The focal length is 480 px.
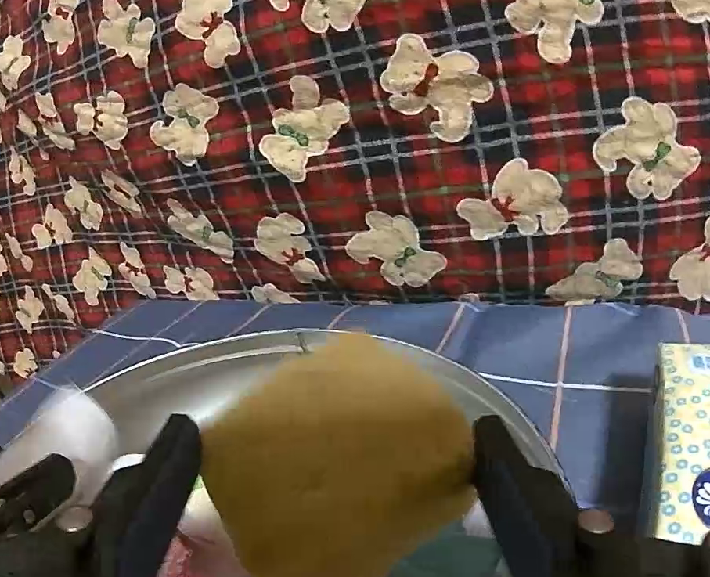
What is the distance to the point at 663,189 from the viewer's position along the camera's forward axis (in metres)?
0.272

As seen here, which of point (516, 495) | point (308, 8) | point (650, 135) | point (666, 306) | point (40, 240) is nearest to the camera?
point (516, 495)

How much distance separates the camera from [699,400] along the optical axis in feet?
0.533

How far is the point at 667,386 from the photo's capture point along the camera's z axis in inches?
7.04

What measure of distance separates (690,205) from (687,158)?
3.4 cm

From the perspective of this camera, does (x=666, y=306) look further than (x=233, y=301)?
No

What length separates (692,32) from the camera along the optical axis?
0.211 metres

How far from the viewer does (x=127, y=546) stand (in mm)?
67

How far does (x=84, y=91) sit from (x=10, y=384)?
24.63 inches

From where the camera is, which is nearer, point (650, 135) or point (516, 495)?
point (516, 495)

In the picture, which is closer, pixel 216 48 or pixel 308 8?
pixel 308 8

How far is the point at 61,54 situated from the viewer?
0.376 m

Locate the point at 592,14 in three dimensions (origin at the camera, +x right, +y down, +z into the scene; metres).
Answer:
(0.145, -0.165, 0.230)

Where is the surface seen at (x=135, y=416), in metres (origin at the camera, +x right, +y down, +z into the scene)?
(-0.129, 0.076, 0.257)

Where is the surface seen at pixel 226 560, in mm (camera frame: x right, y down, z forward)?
(-50, 109, 166)

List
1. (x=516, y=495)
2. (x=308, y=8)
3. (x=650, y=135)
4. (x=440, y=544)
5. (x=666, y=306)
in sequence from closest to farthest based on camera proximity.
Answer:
(x=516, y=495) → (x=440, y=544) → (x=650, y=135) → (x=308, y=8) → (x=666, y=306)

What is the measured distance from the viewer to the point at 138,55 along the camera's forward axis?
0.349 m

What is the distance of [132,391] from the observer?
257 mm

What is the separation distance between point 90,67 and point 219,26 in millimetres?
161

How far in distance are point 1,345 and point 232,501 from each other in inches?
32.11

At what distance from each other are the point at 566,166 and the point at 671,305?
0.143 metres

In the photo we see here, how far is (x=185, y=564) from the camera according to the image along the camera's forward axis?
0.154 m

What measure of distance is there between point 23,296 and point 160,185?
16.78 inches
